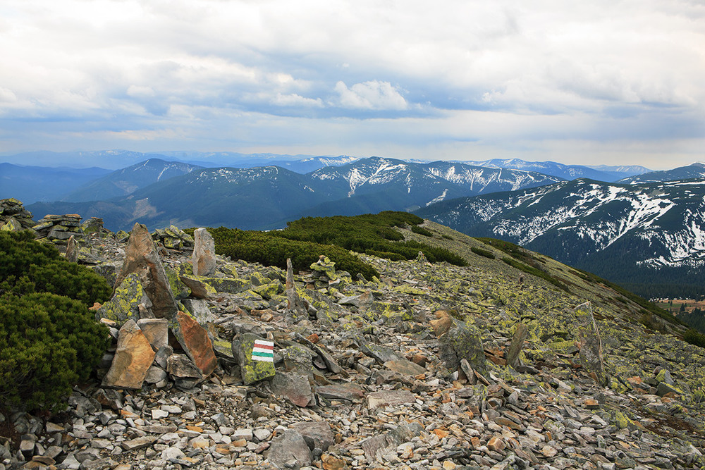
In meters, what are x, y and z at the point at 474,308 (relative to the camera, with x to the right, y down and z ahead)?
(6.29, 3.77, 19.00)

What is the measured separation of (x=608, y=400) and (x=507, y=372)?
9.89 ft

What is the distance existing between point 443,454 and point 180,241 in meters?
21.0

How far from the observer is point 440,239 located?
54312 millimetres

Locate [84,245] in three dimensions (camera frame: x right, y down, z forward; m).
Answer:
(-15.57, 0.62, 21.52)

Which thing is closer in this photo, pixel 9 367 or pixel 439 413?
pixel 9 367

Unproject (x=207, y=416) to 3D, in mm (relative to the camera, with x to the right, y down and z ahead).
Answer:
(-2608, 3262, 6656)

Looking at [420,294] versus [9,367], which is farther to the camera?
[420,294]

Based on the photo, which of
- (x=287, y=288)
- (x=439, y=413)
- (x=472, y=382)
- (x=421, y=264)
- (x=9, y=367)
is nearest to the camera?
(x=9, y=367)

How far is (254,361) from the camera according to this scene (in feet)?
26.3

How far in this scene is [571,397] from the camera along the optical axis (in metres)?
10.5

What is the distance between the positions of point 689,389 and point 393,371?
1213 cm

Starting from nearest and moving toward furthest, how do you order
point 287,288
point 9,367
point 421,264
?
point 9,367, point 287,288, point 421,264

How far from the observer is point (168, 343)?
7.62 metres

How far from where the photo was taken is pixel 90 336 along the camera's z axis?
6.47 meters

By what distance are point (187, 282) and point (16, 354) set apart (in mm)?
5519

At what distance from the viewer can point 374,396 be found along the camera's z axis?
8.62m

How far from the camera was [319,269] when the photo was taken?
61.5 ft

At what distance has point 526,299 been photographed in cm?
2497

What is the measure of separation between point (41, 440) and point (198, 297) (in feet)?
19.8

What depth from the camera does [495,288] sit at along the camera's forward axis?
25.8 metres

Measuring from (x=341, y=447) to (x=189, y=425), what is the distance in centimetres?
266

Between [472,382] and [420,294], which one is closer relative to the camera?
[472,382]
